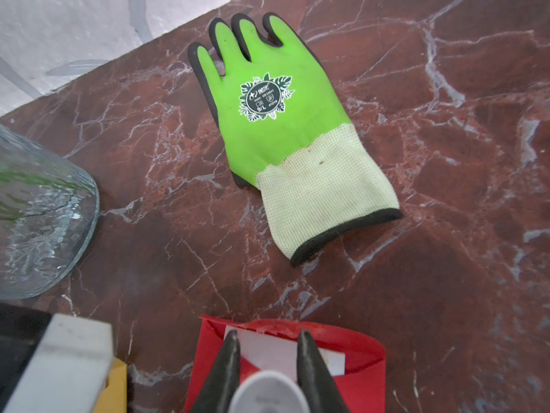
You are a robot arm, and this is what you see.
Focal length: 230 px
The spot at pixel 156,341 sits 6.2 inches from the camera.
distance from the spot at pixel 366,366 to the spot at pixel 450,239 is roughly 3.2 inches
The spot at pixel 158,304 appears at a camera distance of 6.6 inches.
Out of the spot at pixel 168,61 and the spot at pixel 366,366, the one further from the camera is the spot at pixel 168,61.
The spot at pixel 450,239 lies at roughly 5.4 inches from the camera.
Measured in 3D, the distance from the spot at pixel 168,61 to the spot at pixel 156,341 is 10.7 inches.
In camera coordinates, the spot at pixel 139,389 has a depth of 5.9 inches.
